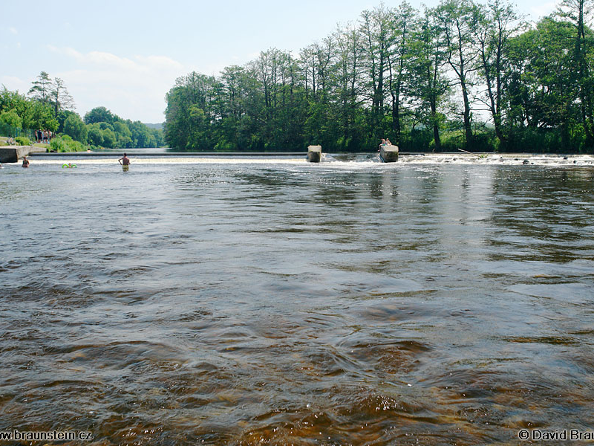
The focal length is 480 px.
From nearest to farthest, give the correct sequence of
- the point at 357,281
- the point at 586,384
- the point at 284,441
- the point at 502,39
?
1. the point at 284,441
2. the point at 586,384
3. the point at 357,281
4. the point at 502,39

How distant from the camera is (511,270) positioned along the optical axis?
619 centimetres

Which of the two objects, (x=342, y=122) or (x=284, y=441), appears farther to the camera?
(x=342, y=122)

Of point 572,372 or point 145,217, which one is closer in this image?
point 572,372

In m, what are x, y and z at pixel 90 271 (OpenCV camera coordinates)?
(-2.73, 0.64, 6.37)

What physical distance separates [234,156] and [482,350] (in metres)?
45.1

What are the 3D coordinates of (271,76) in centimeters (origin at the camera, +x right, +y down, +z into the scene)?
(-398, -2276, 7449)

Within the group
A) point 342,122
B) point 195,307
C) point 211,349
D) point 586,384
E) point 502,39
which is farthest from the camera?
point 342,122

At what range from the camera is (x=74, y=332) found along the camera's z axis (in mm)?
4203

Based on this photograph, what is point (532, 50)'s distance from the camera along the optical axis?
4684 cm

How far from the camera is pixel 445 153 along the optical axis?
4822 cm

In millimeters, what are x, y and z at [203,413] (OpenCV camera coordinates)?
(-566, 1149, 2891)

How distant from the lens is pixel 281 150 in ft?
225

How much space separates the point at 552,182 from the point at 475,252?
15.1 metres

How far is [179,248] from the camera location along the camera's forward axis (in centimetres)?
779

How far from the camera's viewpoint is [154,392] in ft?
10.3

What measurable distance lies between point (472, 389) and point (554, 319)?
1765mm

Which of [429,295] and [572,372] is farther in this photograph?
[429,295]

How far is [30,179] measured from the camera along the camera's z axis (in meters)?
24.7

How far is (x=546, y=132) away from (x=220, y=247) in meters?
47.9

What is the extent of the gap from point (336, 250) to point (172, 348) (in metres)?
4.19

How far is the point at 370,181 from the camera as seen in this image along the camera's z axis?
2202 cm

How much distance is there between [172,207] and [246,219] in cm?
344
